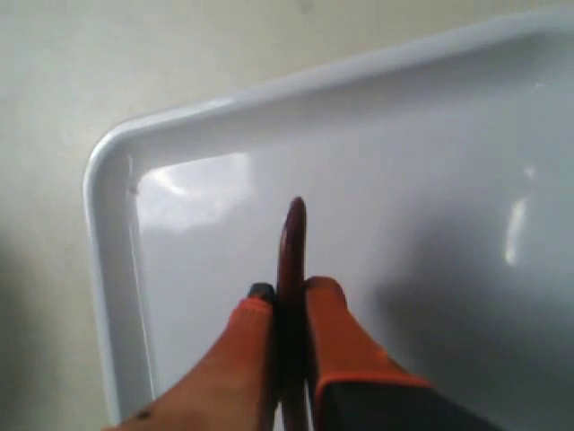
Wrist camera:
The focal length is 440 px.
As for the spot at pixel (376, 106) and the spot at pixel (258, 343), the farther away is the spot at pixel (376, 106).
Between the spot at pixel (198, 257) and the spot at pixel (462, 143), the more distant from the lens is the spot at pixel (198, 257).
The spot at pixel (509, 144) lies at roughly 0.13 metres from the camera.
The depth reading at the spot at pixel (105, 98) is 0.19 metres.
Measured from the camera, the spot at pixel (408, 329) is 0.14 metres away.
